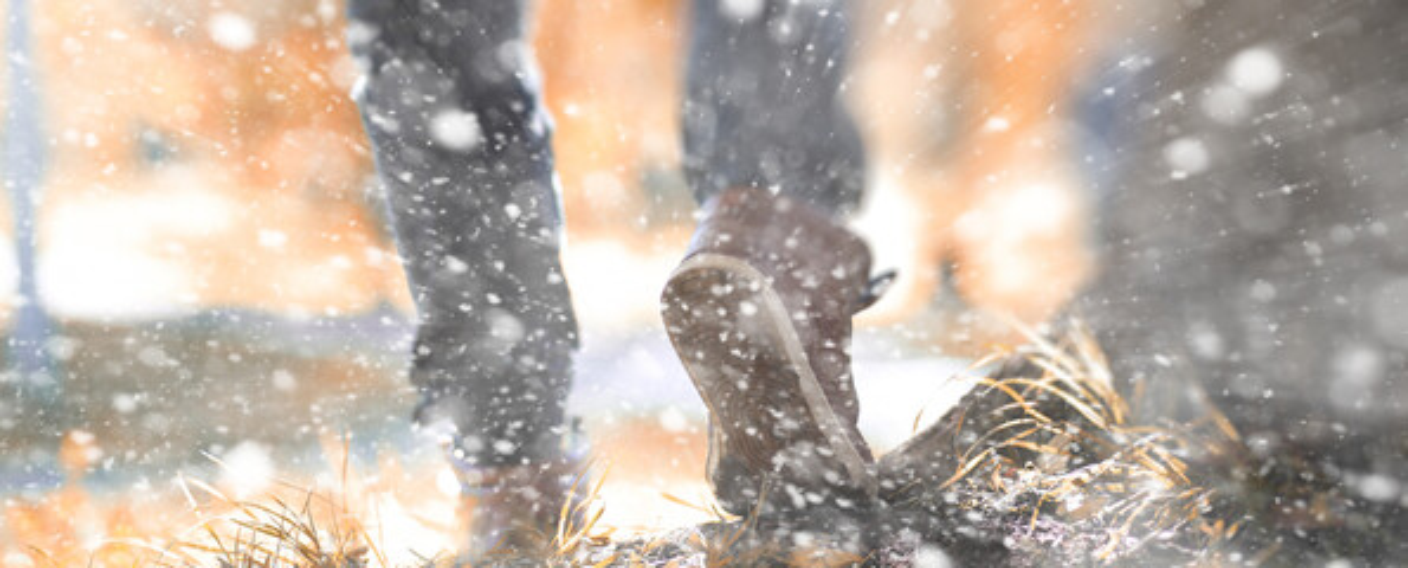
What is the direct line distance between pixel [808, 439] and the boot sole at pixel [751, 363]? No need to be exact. Roughly 8 centimeters
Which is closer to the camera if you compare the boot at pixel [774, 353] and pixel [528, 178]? The boot at pixel [774, 353]
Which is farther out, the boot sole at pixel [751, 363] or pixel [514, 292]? Pixel [514, 292]
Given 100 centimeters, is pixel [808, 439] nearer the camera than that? Yes
